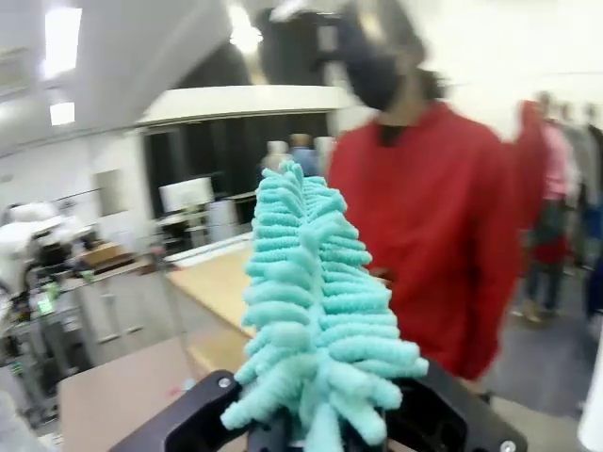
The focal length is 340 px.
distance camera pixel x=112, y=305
about 2.10 meters

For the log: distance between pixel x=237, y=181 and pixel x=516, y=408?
about 5.38 meters

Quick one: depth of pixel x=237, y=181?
about 5.88 meters

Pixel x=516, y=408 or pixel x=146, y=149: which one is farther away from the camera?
pixel x=146, y=149

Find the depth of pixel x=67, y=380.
about 0.82 meters

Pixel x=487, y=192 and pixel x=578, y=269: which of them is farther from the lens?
pixel x=578, y=269

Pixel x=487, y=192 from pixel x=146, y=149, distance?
about 5.65 meters

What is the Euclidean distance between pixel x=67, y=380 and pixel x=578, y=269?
about 3.94 meters

